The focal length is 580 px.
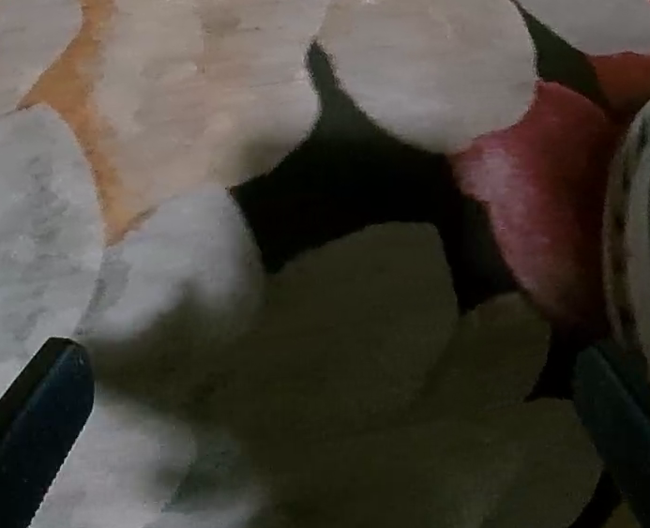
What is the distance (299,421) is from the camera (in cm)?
20.2

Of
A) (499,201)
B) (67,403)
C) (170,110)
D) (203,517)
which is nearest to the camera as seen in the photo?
(67,403)

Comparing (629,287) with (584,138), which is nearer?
(629,287)

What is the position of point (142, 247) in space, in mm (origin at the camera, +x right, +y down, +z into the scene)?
(-66, -5, 200)

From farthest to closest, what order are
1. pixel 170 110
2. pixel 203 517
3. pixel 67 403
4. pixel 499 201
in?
pixel 499 201 → pixel 170 110 → pixel 203 517 → pixel 67 403

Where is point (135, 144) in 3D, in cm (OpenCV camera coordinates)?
(-7.2, -4.3, 20.6)

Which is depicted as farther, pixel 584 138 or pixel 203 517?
pixel 584 138

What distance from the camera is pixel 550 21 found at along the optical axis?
0.856 ft

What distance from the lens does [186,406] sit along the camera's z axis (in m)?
0.195

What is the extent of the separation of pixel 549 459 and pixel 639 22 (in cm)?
24.5

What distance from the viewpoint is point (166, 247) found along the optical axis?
0.202m

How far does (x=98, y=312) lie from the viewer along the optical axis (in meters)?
0.193

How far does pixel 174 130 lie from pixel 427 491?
0.549 feet

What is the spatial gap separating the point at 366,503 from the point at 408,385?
0.155ft

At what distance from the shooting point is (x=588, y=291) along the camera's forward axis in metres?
0.236

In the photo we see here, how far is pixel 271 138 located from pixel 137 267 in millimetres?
71

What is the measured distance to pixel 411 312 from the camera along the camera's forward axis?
0.218m

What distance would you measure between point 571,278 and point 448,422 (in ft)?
0.274

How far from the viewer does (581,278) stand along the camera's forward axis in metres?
0.237

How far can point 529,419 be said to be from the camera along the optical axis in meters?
0.220

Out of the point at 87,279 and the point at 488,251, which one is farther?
the point at 488,251

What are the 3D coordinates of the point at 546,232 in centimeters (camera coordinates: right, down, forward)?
(9.5, -1.2, 23.7)

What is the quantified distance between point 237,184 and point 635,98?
0.211 m
